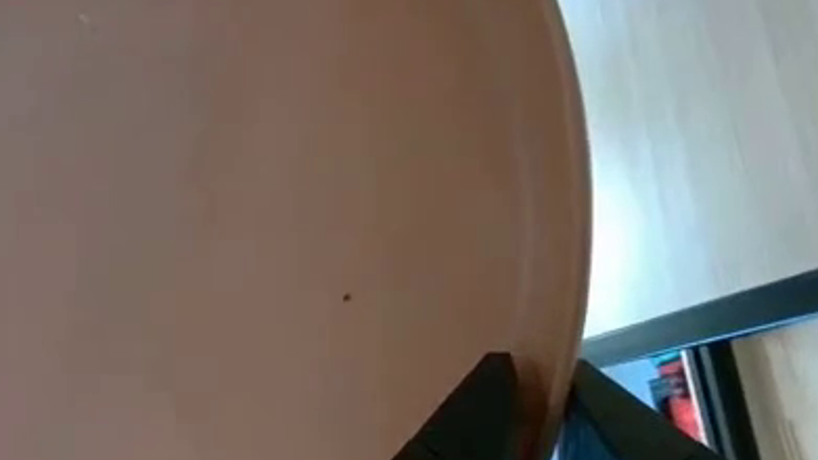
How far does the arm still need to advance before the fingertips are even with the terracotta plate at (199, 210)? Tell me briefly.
31 millimetres in the pointing direction.
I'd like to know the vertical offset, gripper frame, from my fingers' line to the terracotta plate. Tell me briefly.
Move 22 millimetres up.
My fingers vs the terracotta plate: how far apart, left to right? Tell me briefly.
Something like 65 millimetres to the left.
